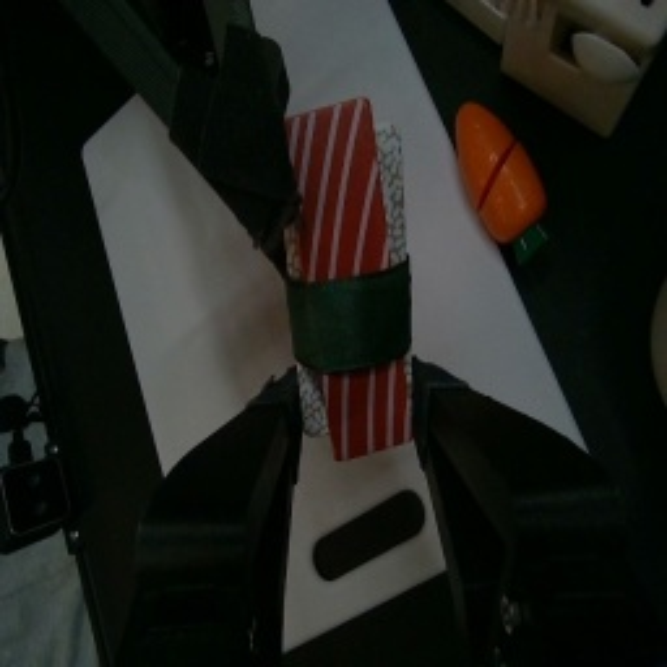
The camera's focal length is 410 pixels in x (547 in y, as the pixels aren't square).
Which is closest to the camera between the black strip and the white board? black strip
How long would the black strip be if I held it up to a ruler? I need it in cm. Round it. 9
